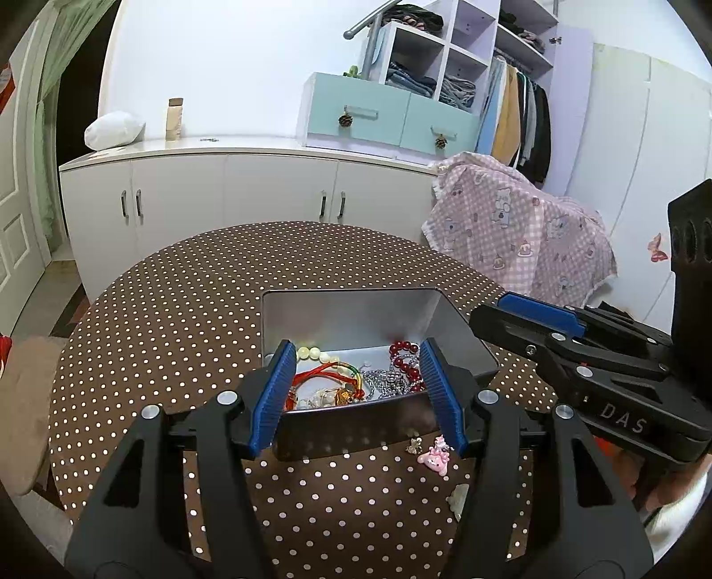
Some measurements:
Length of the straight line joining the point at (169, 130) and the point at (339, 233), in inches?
About 42.0 inches.
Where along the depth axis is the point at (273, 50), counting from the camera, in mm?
About 911 millimetres.
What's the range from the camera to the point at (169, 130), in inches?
About 34.3 inches.
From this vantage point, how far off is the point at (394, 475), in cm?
About 14.4 centimetres.
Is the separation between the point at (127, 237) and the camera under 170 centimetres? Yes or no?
Yes.
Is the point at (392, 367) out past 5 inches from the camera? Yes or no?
Yes.
